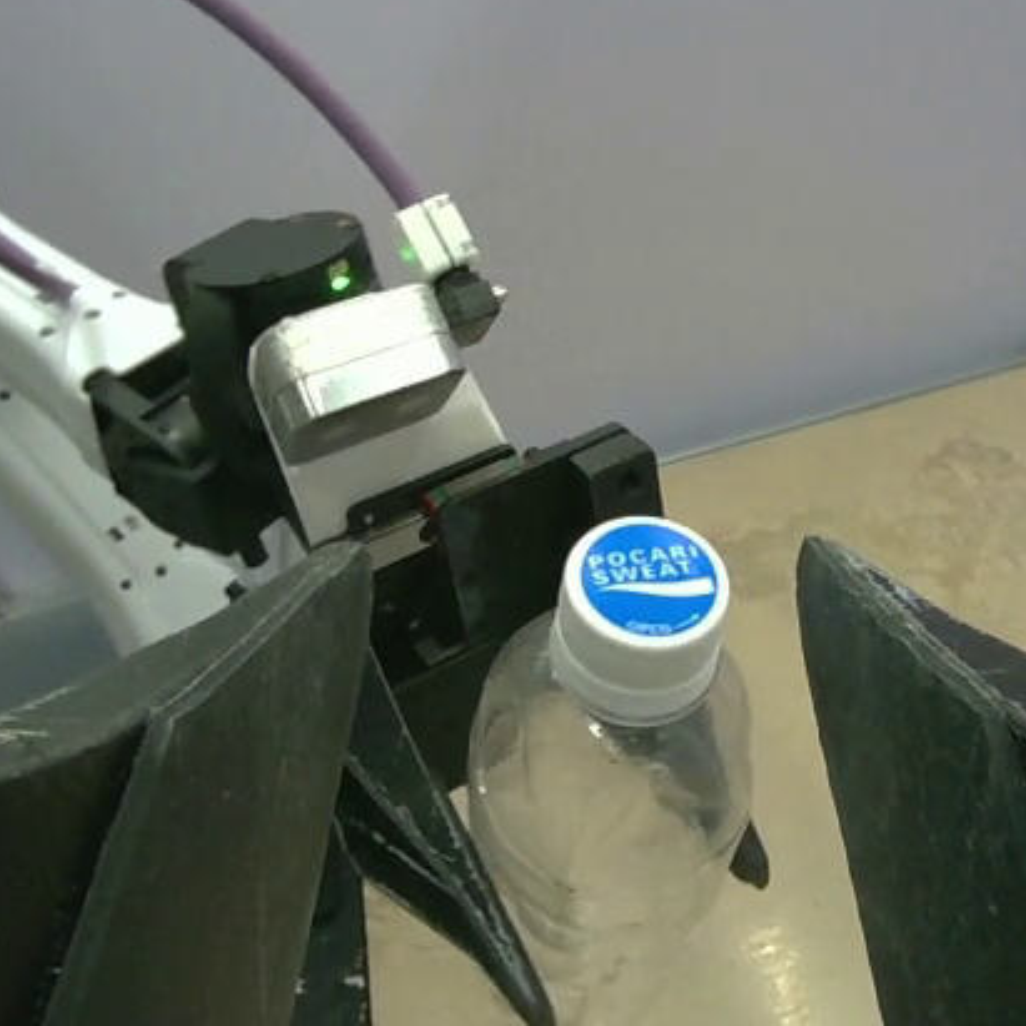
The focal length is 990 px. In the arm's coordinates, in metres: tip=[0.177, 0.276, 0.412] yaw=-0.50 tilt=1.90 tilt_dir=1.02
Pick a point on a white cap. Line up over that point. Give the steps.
White cap: at (645, 600)
Going straight down, the gripper lands at: (601, 663)
Gap right in the picture ≈ 0.009 m
Gap up in the picture ≈ 0.009 m
Picture right, in the arm's axes = (cos(yaw), sin(yaw)) = (cos(-0.50), sin(-0.50)) = (0.878, -0.479)
Picture up, in the arm's axes = (-sin(yaw), cos(yaw)) = (0.479, 0.878)
Move = gap right × picture right + gap up × picture up = 0.009 × (0.878, -0.479) + 0.009 × (0.479, 0.878) = (0.012, 0.004) m
New position = tip + move = (0.177, 0.276) + (0.012, 0.004) = (0.189, 0.280) m
Length of the move = √(0.012² + 0.004²) = 0.013 m
Lined up before the move (within 0.02 m)? 0.013 < 0.02, so yes
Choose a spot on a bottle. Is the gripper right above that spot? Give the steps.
Bottle: at (610, 770)
Going straight down, the gripper lands at: (601, 663)
Gap right in the picture ≈ -0.004 m
Gap up in the picture ≈ 0.009 m, ignoring height (the point only appears below the landing spot because of the viewpoint)
Picture right, in the arm's axes = (cos(yaw), sin(yaw)) = (cos(-0.50), sin(-0.50)) = (0.878, -0.479)
Picture up, in the arm's axes = (-sin(yaw), cos(yaw)) = (0.479, 0.878)
Move = gap right × picture right + gap up × picture up = -0.004 × (0.878, -0.479) + 0.009 × (0.479, 0.878) = (0.001, 0.010) m
New position = tip + move = (0.177, 0.276) + (0.001, 0.010) = (0.178, 0.286) m
Length of the move = √(0.001² + 0.010²) = 0.010 m
Lined up (within 0.02 m)? 0.010 < 0.02, so yes
